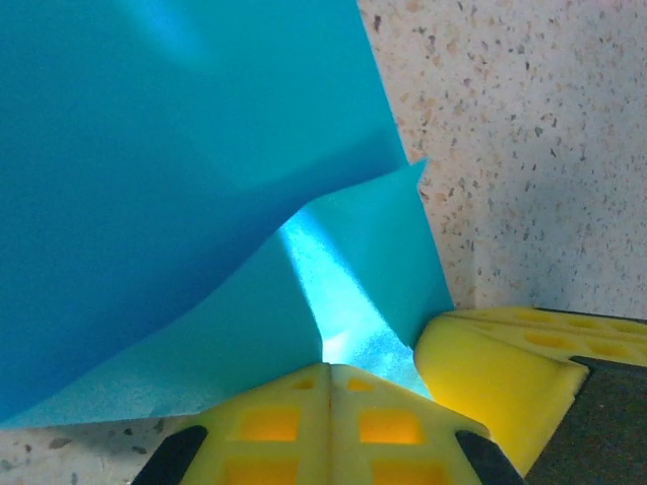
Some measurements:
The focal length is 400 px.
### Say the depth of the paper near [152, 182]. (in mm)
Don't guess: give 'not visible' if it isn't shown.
From the viewpoint of this photo, the paper near [152, 182] is 69 millimetres away.

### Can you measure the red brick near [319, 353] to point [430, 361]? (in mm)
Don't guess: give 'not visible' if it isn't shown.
not visible

